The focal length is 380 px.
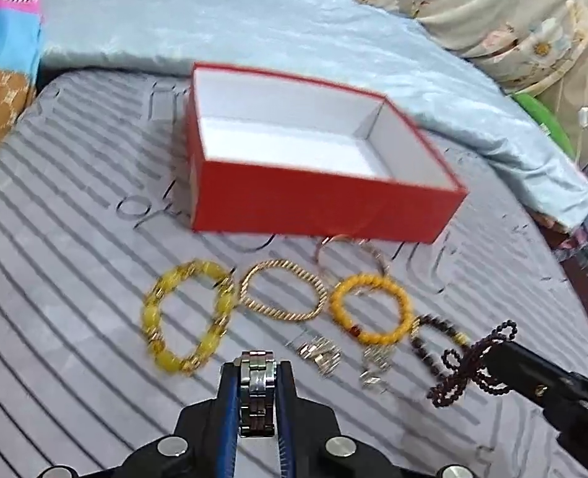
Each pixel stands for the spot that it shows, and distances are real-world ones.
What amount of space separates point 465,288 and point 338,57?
1.495 feet

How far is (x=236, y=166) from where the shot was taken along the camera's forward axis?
0.784ft

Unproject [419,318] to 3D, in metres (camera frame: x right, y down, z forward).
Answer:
(0.098, 0.059, 0.279)

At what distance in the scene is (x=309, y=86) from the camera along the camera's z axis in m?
0.401

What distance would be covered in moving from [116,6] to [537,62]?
4.387 feet

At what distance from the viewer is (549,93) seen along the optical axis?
1141 millimetres

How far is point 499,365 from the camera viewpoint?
0.168 meters

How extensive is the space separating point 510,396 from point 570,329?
169 mm

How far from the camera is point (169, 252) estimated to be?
0.832 ft

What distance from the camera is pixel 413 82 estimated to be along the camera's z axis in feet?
2.129

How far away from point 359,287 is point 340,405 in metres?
0.099

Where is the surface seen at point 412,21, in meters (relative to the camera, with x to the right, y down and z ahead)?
(0.430, -0.767, 1.142)

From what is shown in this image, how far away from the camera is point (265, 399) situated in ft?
0.345

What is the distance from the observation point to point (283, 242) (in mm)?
294

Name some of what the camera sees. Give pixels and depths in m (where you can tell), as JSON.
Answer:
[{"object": "orange bead bracelet", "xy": [372, 308]}, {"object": "open red box", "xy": [317, 194], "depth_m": 0.273}, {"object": "folded pale blue blanket", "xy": [255, 20], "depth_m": 0.656}, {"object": "gold bangle", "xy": [284, 290]}, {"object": "yellow bead bracelet", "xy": [188, 323]}, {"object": "silver metal watch band", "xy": [257, 392]}]

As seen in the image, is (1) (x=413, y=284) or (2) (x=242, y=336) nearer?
(2) (x=242, y=336)

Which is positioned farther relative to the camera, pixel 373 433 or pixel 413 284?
pixel 413 284
